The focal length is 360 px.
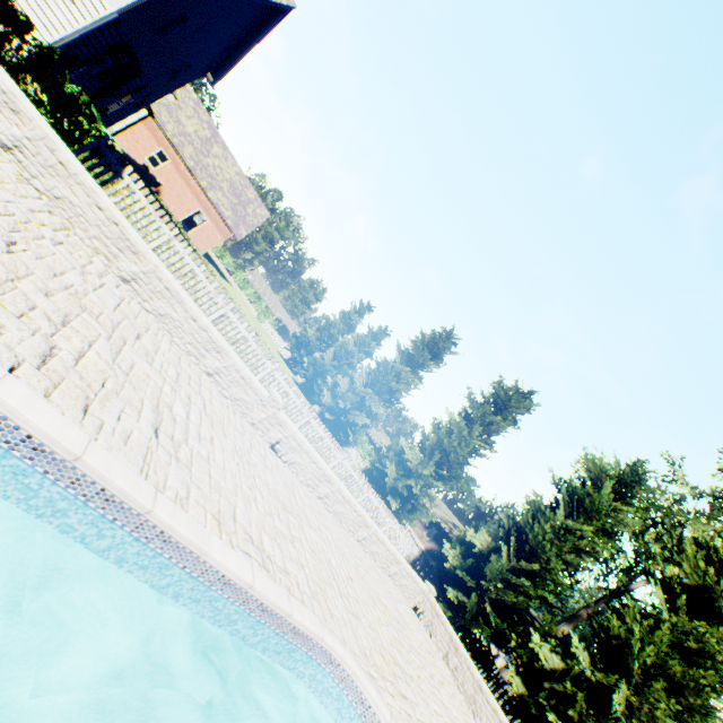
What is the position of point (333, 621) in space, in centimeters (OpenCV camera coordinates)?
(-46, 429, 595)

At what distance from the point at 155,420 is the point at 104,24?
14.7m

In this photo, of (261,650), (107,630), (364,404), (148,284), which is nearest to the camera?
(107,630)

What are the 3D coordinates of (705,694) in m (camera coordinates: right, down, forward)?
(9.95, 9.63, 10.46)

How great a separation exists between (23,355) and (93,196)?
14.9ft

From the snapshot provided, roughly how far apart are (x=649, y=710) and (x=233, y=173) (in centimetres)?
4256

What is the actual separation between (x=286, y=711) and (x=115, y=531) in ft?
13.6

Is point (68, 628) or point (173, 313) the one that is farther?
point (173, 313)

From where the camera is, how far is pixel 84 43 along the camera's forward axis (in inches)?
475

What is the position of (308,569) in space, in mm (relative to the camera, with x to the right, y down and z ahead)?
(-934, 3707, 6430)

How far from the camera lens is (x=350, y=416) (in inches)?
1088

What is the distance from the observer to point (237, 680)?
16.1 ft

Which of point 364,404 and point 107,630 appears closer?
point 107,630

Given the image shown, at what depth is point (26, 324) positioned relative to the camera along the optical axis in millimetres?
3646

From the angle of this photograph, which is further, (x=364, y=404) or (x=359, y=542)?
(x=364, y=404)

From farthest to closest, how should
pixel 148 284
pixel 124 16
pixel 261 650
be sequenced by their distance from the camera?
pixel 124 16
pixel 148 284
pixel 261 650

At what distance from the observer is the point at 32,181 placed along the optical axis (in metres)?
6.07

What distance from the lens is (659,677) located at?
10898 millimetres

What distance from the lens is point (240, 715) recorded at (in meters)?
5.13

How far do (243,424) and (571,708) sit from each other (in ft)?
40.6

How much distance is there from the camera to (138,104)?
1934 centimetres

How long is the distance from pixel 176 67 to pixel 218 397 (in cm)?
1891

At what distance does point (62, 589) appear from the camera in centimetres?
354
